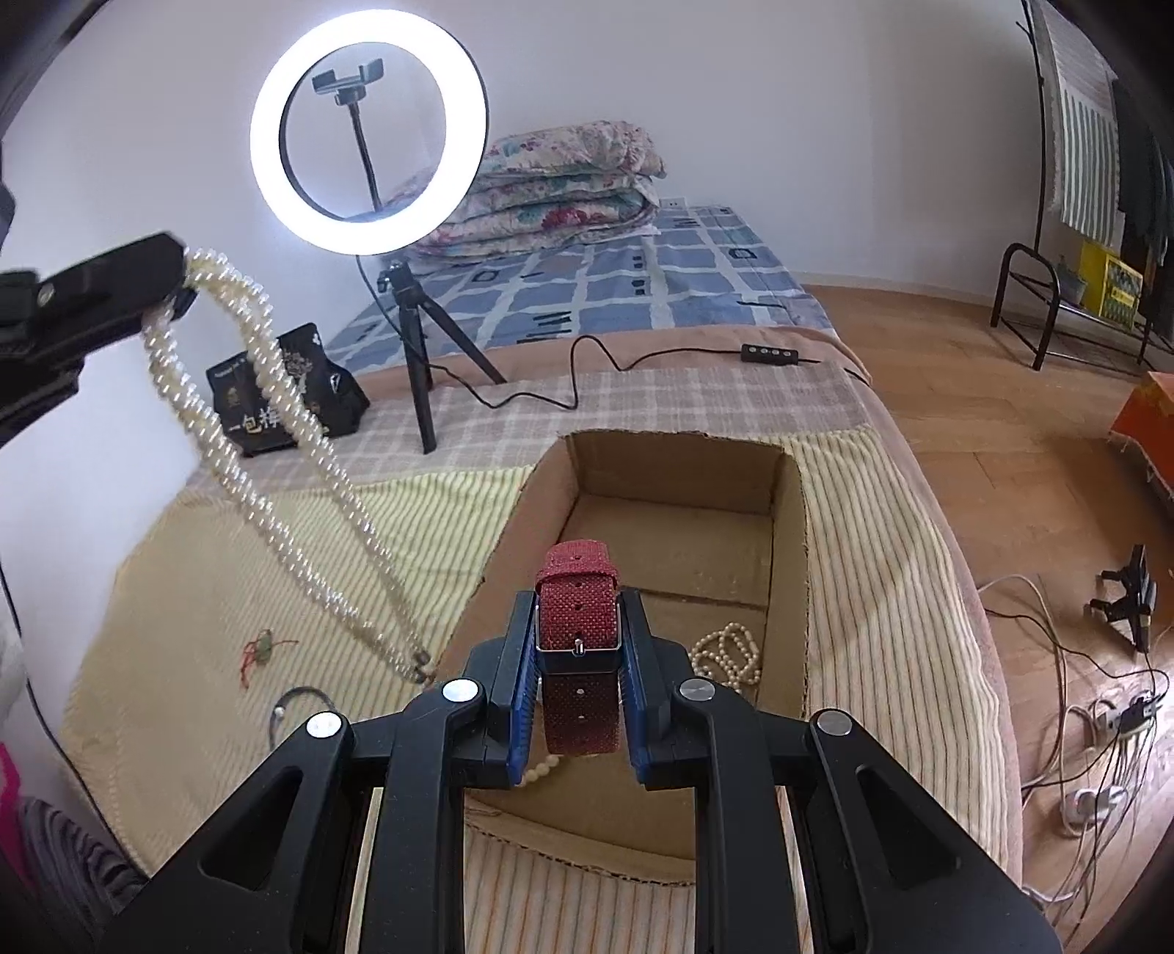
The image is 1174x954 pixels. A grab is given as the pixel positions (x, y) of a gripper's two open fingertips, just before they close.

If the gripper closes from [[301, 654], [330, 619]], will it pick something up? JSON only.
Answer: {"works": false, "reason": "finger_hits_object"}

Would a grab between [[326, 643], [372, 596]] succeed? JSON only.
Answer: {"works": true}

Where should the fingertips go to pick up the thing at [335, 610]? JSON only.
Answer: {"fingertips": [[324, 627], [354, 593]]}

